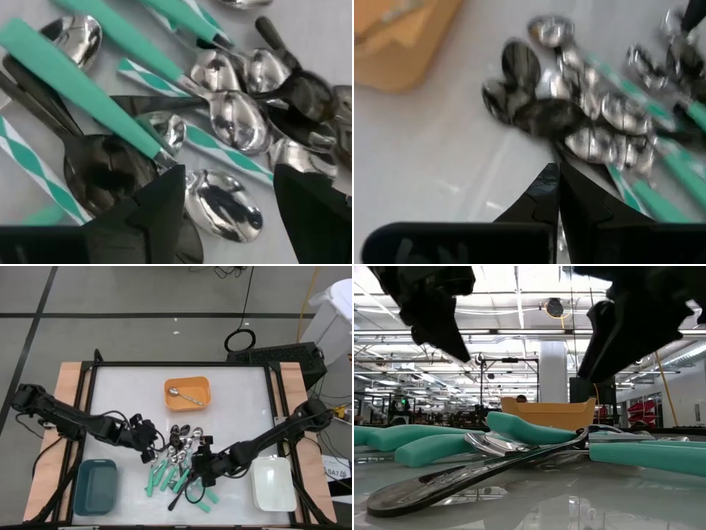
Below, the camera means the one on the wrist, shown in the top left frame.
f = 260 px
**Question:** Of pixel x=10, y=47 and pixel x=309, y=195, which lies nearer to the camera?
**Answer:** pixel x=309, y=195

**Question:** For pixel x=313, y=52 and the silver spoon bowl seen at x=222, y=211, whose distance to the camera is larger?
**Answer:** pixel x=313, y=52

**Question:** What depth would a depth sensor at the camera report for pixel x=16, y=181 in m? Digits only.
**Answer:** 0.161

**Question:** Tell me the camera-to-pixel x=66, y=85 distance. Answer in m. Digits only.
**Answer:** 0.159

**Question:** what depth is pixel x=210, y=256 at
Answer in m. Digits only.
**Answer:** 0.167

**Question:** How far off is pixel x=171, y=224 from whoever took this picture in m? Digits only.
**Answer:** 0.080

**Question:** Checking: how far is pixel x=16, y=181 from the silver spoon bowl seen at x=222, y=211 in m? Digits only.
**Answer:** 0.127

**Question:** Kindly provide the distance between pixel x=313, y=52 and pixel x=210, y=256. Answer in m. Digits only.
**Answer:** 0.198

